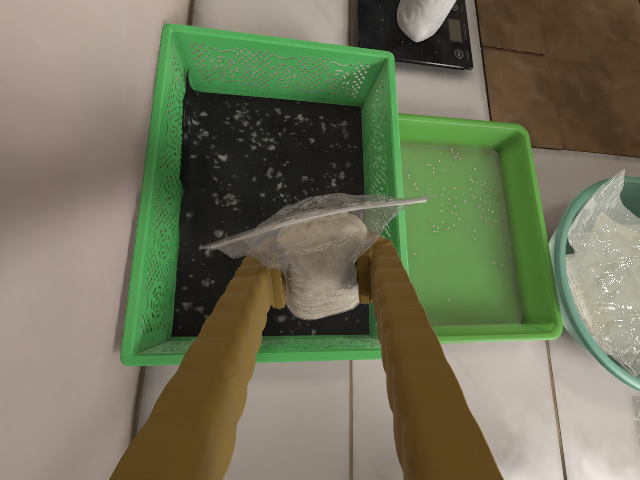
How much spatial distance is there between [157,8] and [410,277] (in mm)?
461

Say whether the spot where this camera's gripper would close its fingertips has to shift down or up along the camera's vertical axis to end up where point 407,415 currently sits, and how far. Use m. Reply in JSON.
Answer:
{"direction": "down", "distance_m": 0.028}

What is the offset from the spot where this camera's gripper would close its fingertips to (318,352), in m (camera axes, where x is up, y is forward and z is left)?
(-0.097, 0.094, 0.003)

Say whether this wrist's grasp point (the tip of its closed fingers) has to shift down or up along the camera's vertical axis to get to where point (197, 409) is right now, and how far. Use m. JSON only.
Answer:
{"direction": "down", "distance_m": 0.029}

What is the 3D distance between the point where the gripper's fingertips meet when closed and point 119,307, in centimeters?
22.1

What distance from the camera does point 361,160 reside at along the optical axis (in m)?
0.492

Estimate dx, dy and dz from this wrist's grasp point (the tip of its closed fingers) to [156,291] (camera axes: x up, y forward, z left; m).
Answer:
(-0.040, 0.123, 0.182)

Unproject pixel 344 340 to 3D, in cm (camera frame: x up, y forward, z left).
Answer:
(-12.6, 40.4, -3.1)

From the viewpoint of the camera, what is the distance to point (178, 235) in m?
0.422

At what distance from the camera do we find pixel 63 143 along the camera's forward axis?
220 millimetres

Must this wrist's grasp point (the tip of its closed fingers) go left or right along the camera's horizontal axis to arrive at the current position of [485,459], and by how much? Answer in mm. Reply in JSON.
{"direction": "right", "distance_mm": 33}

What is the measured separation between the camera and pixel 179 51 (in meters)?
0.411

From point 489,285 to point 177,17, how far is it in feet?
1.922

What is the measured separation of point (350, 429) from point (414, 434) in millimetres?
388

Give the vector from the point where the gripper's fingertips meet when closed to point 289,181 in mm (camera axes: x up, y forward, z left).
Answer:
(102, 232, 45)

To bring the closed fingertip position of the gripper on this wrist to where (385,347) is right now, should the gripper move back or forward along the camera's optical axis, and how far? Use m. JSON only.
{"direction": "back", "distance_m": 0.117}

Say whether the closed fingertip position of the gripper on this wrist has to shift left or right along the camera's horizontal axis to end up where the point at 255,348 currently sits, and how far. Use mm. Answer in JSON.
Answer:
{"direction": "left", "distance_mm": 31}

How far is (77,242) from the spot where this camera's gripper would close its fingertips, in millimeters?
184

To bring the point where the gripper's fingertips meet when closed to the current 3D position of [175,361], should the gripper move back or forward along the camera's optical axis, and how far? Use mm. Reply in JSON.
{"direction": "forward", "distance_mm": 71}

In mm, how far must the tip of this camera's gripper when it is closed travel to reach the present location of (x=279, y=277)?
43
